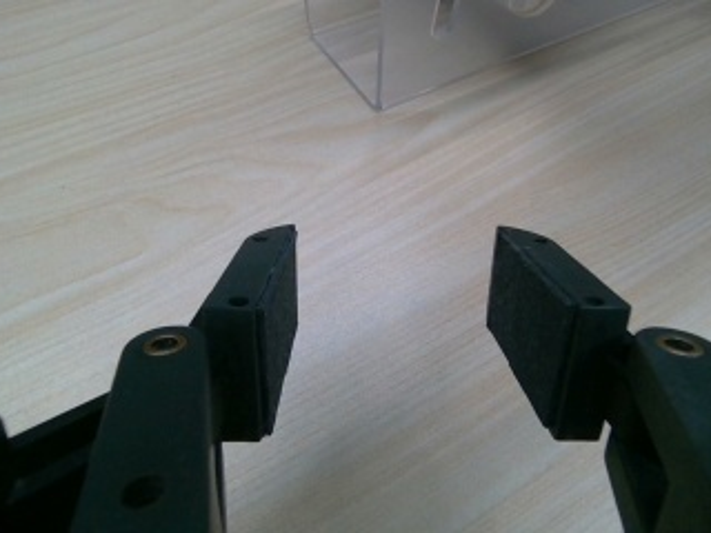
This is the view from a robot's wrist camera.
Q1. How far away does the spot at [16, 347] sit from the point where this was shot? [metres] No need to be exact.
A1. 0.15 m.

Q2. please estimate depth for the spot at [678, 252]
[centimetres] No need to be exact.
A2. It's 17 cm away.

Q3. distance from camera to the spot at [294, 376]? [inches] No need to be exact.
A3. Looks like 6 in.

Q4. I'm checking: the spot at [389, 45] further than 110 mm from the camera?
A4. Yes

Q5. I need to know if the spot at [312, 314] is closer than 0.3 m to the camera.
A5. Yes

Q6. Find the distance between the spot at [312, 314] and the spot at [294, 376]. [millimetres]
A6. approx 21 mm

